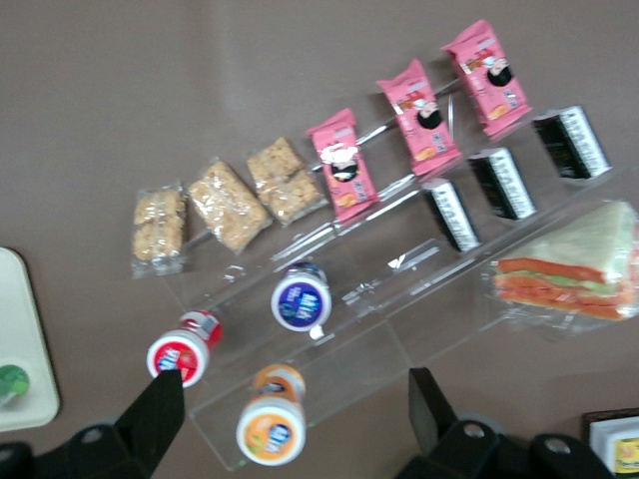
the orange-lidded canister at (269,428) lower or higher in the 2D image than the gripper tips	Lower
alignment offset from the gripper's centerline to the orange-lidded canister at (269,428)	Left 36 millimeters / down 122 millimeters
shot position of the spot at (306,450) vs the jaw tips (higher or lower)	Lower
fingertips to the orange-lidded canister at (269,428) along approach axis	146 millimeters
